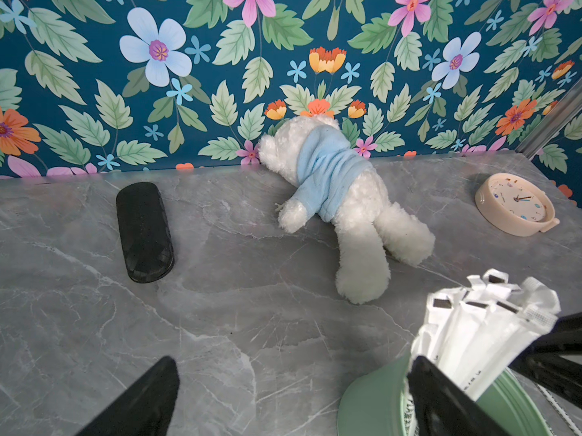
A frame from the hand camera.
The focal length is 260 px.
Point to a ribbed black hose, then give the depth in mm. This image doesn't seem to have a ribbed black hose in it.
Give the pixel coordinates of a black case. x=145, y=231
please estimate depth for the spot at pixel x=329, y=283 ~382 millimetres
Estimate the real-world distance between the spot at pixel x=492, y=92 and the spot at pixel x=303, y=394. ~635 millimetres
